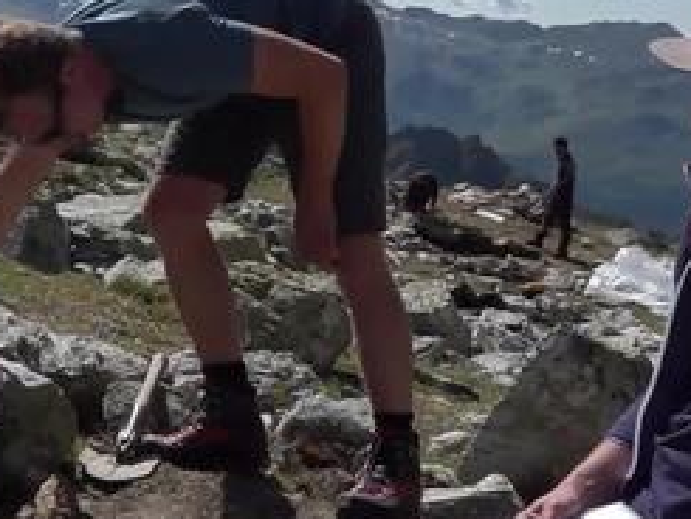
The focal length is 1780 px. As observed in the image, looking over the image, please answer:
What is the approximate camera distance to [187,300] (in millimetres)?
8064

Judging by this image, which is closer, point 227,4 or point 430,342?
point 227,4

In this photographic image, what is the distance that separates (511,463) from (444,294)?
11231mm

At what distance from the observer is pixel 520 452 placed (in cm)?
1016

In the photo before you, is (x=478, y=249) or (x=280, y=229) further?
(x=478, y=249)

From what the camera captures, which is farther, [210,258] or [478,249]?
[478,249]

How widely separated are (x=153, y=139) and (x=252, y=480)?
38712mm

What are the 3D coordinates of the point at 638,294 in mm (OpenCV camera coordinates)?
(5308, 646, 32438)

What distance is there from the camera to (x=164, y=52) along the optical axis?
6.57 m

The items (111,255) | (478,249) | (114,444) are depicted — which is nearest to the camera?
(114,444)

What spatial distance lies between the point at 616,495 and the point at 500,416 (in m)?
3.96

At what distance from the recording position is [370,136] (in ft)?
25.2

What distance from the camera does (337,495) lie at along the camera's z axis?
845 centimetres

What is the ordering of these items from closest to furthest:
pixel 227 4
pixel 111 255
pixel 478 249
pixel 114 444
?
pixel 227 4 < pixel 114 444 < pixel 111 255 < pixel 478 249

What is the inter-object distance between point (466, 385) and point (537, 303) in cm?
1143

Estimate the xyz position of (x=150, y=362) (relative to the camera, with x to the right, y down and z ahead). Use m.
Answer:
(-1.10, 0.58, 9.96)

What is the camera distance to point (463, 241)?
37.9 meters

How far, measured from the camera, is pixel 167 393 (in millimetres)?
9546

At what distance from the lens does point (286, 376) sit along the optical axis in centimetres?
1241

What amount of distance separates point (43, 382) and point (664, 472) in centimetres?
317

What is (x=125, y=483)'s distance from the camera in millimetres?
8134

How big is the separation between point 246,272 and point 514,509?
8182 mm

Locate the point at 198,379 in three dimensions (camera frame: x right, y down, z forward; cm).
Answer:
(-82, 67, 991)
